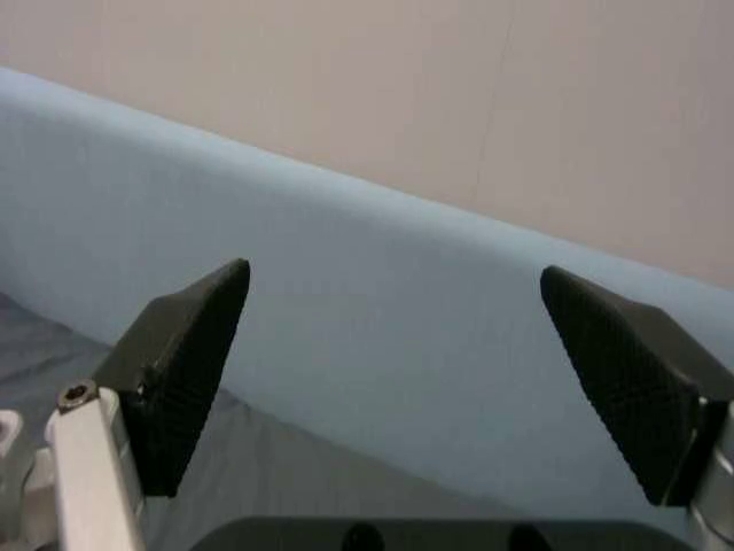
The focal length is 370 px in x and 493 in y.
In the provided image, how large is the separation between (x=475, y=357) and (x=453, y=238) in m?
0.165

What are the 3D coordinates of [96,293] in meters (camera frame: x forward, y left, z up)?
(0.780, 0.555, -0.024)

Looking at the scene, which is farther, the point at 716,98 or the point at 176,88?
the point at 176,88

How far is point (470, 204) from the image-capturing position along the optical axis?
2.433ft

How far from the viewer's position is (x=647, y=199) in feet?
2.244

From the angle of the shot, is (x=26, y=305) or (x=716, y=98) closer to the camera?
(x=716, y=98)

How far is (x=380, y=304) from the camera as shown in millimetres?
683

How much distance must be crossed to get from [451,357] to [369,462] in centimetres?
20.6

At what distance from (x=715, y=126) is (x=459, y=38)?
1.490 feet

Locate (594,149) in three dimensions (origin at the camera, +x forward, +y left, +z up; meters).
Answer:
(0.682, -0.428, 0.177)

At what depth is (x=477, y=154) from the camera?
720 mm

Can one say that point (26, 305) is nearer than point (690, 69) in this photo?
No

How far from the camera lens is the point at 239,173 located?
69.4cm

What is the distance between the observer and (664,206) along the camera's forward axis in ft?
2.237

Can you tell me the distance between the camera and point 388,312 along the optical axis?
68.3 cm

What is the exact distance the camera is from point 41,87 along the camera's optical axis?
2.517 ft

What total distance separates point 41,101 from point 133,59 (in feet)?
0.595

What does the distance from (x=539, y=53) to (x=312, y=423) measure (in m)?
0.668

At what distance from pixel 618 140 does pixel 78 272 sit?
107.9cm

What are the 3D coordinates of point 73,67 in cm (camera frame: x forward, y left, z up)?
(82.5, 63.8, 35.0)

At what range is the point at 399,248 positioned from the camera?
0.662 metres
